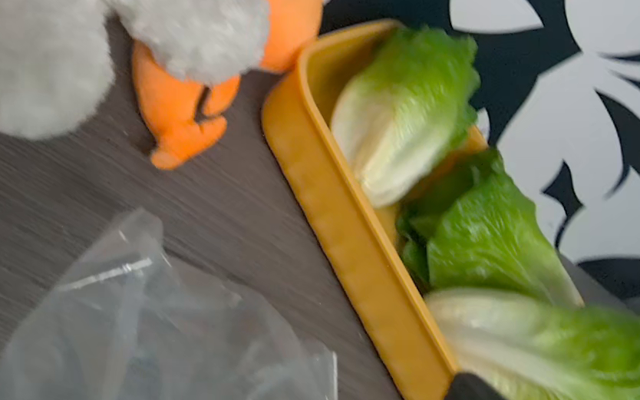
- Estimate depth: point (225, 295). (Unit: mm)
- 349 millimetres
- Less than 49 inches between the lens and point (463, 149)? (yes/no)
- Yes
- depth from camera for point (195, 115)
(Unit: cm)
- 33.6 centimetres
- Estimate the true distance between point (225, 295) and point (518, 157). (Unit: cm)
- 48.8 centimetres
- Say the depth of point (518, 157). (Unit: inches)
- 28.3 inches
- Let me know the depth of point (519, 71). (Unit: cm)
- 61.4 centimetres
